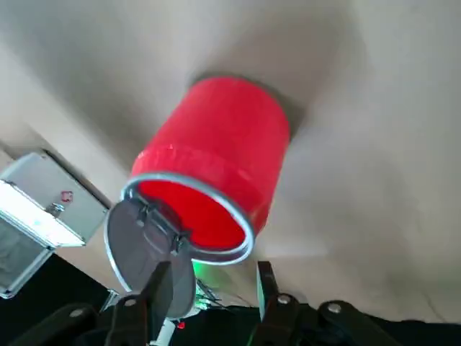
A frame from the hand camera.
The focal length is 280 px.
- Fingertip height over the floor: 30.4 centimetres
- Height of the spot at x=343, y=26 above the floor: 0.0 centimetres
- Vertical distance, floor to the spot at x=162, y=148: 17.3 centimetres
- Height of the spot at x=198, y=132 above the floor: 14.0 centimetres
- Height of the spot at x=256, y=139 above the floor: 10.8 centimetres
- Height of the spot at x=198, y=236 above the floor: 18.8 centimetres
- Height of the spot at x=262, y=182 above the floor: 15.7 centimetres
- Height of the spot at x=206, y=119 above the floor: 11.5 centimetres
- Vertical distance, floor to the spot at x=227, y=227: 17.3 centimetres
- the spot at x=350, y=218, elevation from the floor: 0.0 centimetres
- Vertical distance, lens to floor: 36.8 centimetres
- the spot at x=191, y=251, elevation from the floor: 20.4 centimetres
